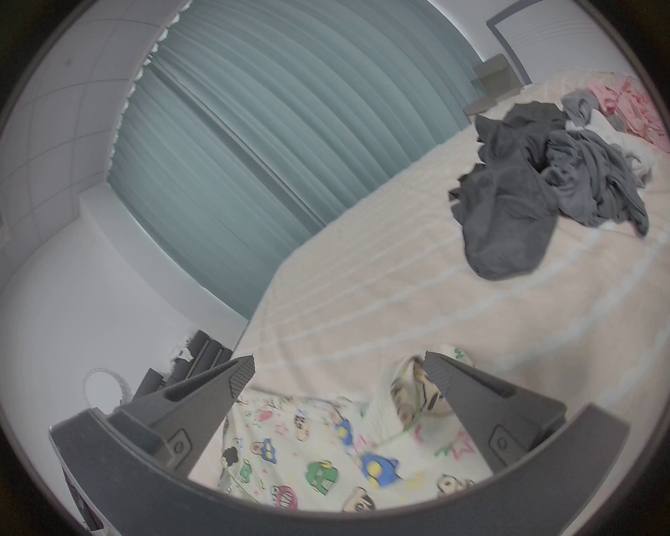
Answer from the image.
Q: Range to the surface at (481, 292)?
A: approximately 7.3 inches
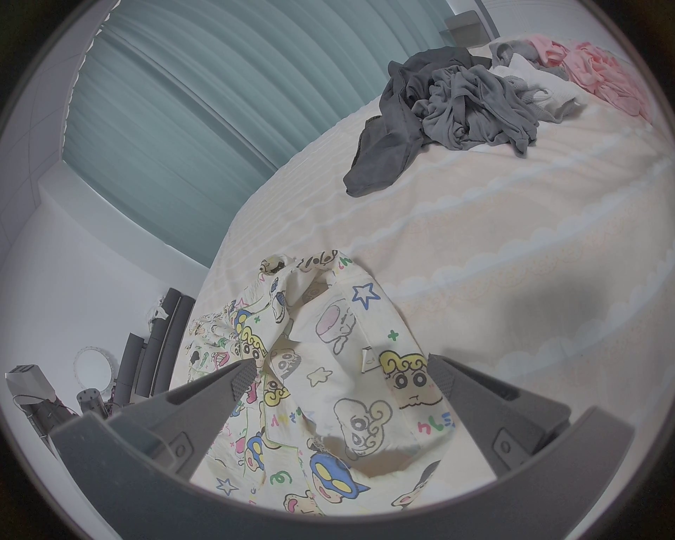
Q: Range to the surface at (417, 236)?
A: approximately 6.6 inches
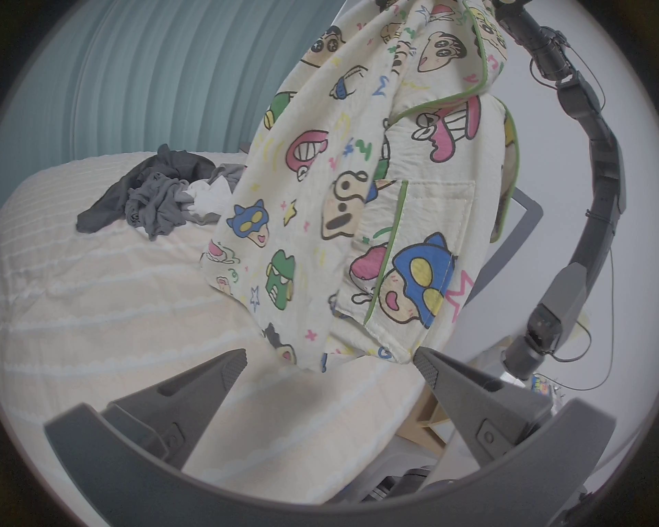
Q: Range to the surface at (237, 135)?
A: approximately 45.7 inches
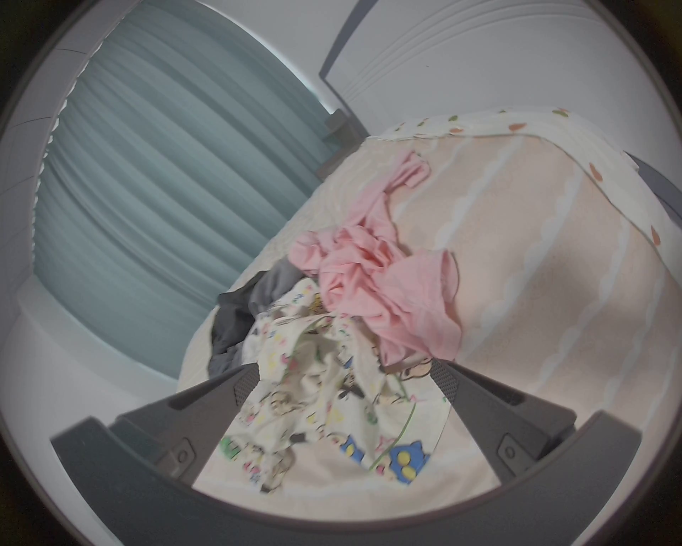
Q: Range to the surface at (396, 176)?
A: approximately 9.6 inches
